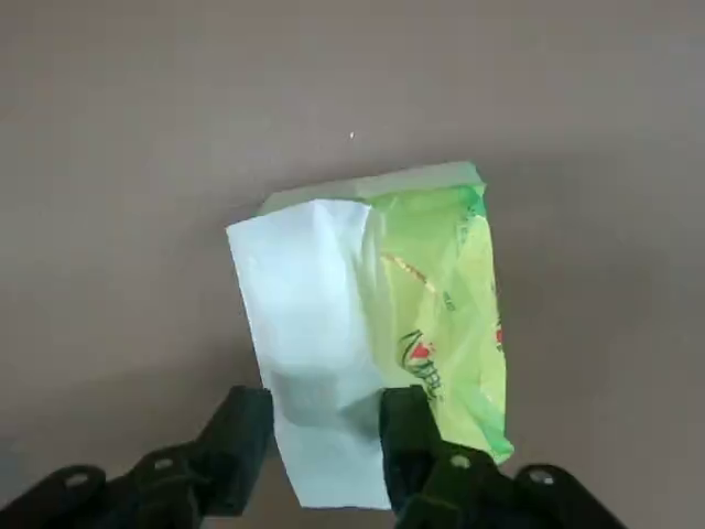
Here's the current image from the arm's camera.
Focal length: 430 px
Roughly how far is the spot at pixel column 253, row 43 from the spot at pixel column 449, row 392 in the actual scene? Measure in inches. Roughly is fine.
7 in
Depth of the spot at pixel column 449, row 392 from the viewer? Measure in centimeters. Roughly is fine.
16 cm
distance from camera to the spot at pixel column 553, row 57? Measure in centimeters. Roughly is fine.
20 cm
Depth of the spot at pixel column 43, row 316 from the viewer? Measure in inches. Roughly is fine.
9 in
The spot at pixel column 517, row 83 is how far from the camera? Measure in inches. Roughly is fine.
8 in
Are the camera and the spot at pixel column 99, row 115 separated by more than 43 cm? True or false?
False
